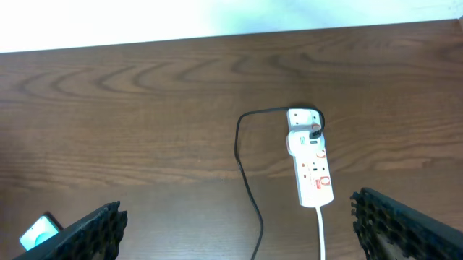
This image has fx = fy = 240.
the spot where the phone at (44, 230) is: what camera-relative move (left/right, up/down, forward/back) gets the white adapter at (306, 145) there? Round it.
53 centimetres left; 18 centimetres down; 3 centimetres forward
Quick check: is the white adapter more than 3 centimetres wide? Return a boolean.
true
